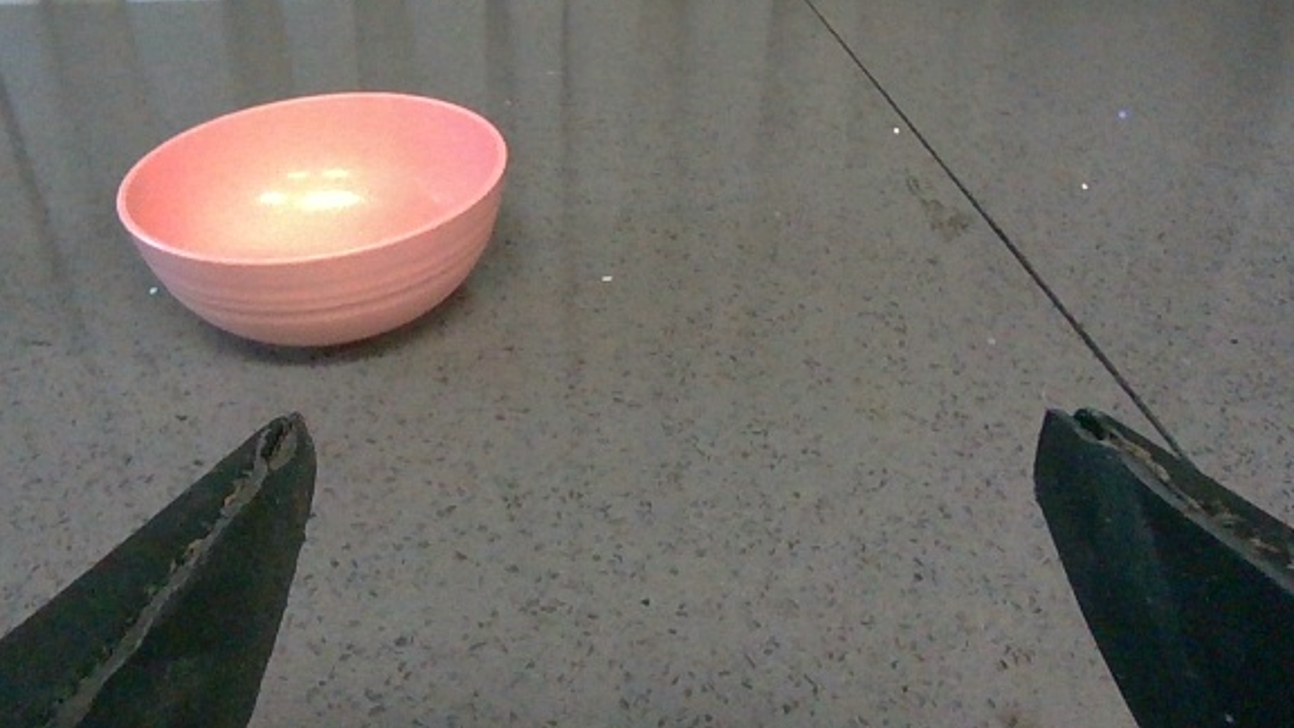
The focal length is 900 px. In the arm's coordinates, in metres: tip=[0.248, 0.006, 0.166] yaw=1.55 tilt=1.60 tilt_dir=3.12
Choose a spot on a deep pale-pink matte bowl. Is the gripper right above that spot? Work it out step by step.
Deep pale-pink matte bowl: pixel (317, 221)
Going straight down, the gripper lands: below the picture
Offset right in the picture ≈ -0.128 m
Offset up in the picture ≈ 0.271 m
Picture right, in the arm's axes = (cos(yaw), sin(yaw)) = (cos(1.55), sin(1.55)) = (0.021, 1.000)
Picture up, in the arm's axes = (-sin(yaw), cos(yaw)) = (-1.000, 0.021)
Move = offset right * picture right + offset up * picture up = -0.128 * (0.021, 1.000) + 0.271 * (-1.000, 0.021) = (-0.274, -0.122) m
Goal = tip + move = (0.248, 0.006) + (-0.274, -0.122) = (-0.026, -0.116) m
Length of the move = sqrt((-0.274)^2 + (-0.122)^2) = 0.300 m
Lined up (within 0.02 m)? 0.300 >= 0.02, so no
